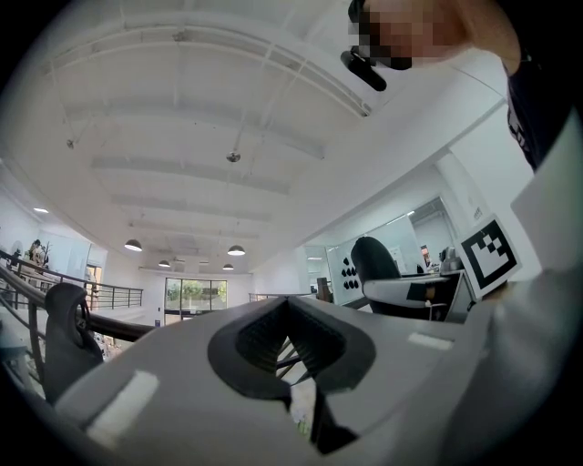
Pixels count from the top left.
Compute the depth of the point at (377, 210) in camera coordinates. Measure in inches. 123.4
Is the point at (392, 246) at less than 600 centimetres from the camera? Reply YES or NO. YES
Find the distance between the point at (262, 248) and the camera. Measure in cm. 533.8
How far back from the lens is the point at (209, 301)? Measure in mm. 5852
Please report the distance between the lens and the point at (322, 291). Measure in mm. 2472
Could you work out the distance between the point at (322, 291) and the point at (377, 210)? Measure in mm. 2443
